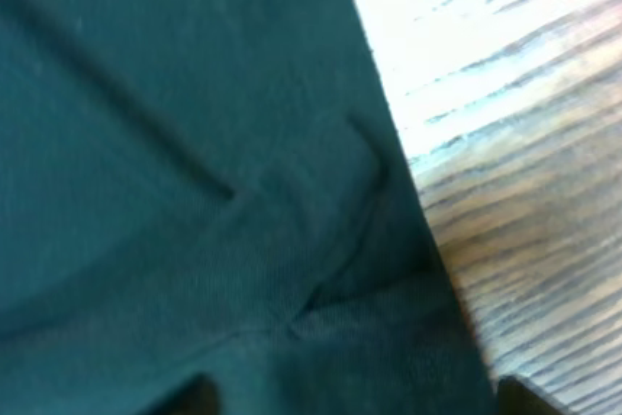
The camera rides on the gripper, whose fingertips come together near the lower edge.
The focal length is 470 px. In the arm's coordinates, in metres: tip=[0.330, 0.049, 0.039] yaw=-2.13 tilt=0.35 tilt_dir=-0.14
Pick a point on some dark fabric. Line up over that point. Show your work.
Dark fabric: pixel (161, 228)
Spot straight below the gripper: (380, 323)
Offset right in the image: about -0.071 m
Offset up in the image: about 0.028 m
Image right, in the arm's axes = (cos(yaw), sin(yaw)) = (cos(-2.13), sin(-2.13)) = (-0.531, -0.848)
Image up, in the arm's axes = (-sin(yaw), cos(yaw)) = (0.848, -0.531)
Move = offset right * image right + offset up * image up = -0.071 * (-0.531, -0.848) + 0.028 * (0.848, -0.531) = (0.061, 0.045) m
Goal = tip + move = (0.330, 0.049) + (0.061, 0.045) = (0.391, 0.094) m
Distance to move = sqrt(0.061^2 + 0.045^2) = 0.076 m
Lined up before moving (within 0.02 m)? 0.076 >= 0.02, so no
